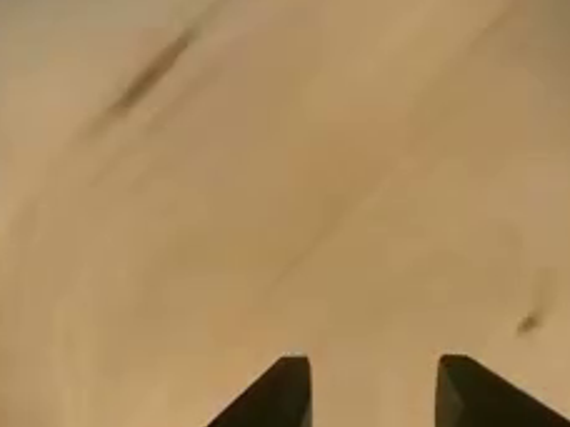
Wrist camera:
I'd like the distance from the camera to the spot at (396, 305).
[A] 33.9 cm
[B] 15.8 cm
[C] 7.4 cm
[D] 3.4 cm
[B] 15.8 cm
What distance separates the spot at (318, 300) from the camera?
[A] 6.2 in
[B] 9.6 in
[A] 6.2 in
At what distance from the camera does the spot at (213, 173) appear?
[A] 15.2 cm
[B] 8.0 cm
[A] 15.2 cm
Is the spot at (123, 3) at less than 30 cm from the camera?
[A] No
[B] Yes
[B] Yes
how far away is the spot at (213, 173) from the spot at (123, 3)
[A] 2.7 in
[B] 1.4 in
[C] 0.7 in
[B] 1.4 in
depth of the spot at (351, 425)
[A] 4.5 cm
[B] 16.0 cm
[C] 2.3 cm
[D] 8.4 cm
[B] 16.0 cm
